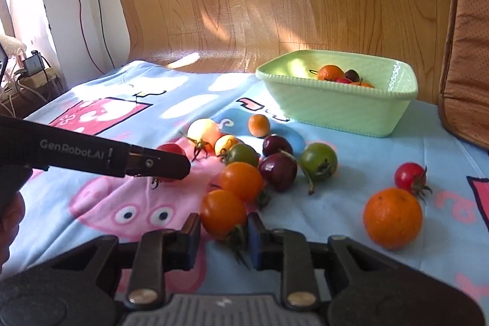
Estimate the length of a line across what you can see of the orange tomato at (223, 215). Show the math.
Actual span ≈ 2.4 cm
Opposite edges: (207, 193), (234, 229)
Span in the image = sqrt((234 - 207)^2 + (229 - 193)^2) = 45 px
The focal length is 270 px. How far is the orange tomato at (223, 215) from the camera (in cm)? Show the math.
Distance from the camera = focal length * actual span / span in the image = 270 * 2.4 / 45 = 14.4 cm
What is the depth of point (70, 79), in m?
0.67
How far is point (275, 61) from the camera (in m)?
0.32
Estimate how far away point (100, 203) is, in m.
0.21
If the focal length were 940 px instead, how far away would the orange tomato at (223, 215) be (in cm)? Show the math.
Distance from the camera = focal length * actual span / span in the image = 940 * 2.4 / 45 = 50.1 cm
